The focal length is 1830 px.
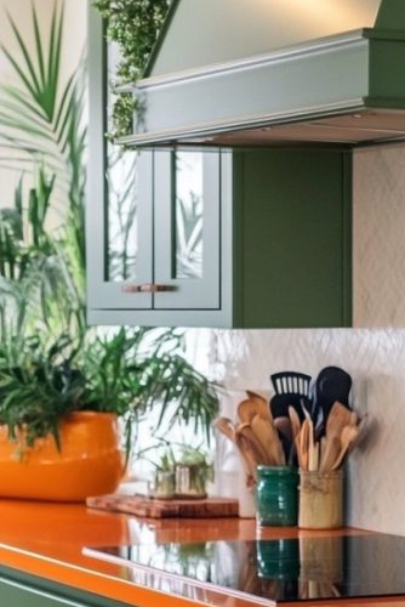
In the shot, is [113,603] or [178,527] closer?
[113,603]

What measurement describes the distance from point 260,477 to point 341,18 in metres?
1.24

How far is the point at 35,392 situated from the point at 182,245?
735 millimetres

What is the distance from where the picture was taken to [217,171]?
154 inches

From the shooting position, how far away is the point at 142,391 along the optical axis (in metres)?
4.66

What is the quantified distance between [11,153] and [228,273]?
2.42 meters

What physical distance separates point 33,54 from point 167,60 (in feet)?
8.12

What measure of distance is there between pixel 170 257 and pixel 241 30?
0.78 meters

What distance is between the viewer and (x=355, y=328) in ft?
13.1

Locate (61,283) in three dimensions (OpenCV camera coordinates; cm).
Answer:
(-39, -5, 507)

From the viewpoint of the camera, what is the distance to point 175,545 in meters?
3.67

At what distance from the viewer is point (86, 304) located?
15.0 feet

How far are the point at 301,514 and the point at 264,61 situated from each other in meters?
1.12

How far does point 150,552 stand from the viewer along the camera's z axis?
3.54m

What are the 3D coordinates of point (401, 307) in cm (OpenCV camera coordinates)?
(42, 1, 383)

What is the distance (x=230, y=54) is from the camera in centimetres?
345

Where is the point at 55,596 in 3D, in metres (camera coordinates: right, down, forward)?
(-0.29, 0.58, 3.58)

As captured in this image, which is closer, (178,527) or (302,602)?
(302,602)

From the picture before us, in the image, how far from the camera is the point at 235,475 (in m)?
4.49

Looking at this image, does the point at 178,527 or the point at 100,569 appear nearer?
the point at 100,569

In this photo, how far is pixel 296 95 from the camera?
3.17 m
